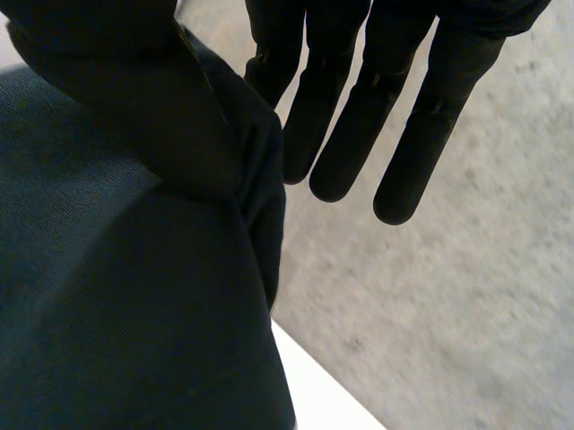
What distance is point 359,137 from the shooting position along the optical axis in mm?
135

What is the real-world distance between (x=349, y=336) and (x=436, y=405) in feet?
0.524

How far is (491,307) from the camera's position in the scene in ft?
1.644

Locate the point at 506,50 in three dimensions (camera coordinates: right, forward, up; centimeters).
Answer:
(32.7, 51.4, 23.7)

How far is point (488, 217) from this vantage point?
1.678ft

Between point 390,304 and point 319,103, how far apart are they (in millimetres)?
500

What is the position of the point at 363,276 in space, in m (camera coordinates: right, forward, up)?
(0.134, 0.595, -0.108)

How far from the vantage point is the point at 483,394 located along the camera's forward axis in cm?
49.7

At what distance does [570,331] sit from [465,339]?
0.410 ft

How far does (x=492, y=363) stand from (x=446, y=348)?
0.062 m

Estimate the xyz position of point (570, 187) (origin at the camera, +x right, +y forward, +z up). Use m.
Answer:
(0.382, 0.466, 0.033)

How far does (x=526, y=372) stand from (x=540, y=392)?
0.028 m

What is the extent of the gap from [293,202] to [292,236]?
0.066m

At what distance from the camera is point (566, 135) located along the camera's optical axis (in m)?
0.472

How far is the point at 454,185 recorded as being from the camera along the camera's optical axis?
0.537m

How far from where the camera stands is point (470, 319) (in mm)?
513

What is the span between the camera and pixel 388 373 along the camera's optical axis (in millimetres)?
563

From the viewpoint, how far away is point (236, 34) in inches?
30.35
